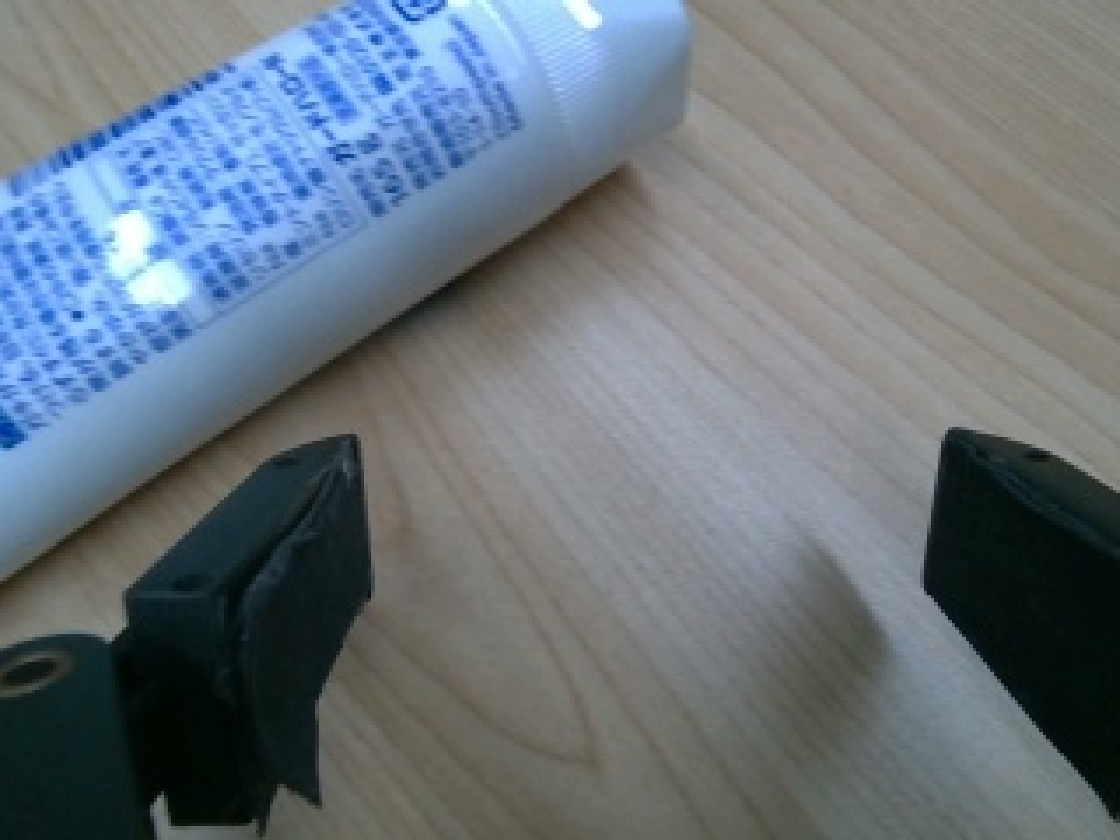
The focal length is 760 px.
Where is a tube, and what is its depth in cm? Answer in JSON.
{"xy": [194, 264], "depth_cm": 9.7}
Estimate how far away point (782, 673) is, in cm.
10.8
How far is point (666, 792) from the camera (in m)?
0.100
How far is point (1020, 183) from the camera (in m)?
0.150
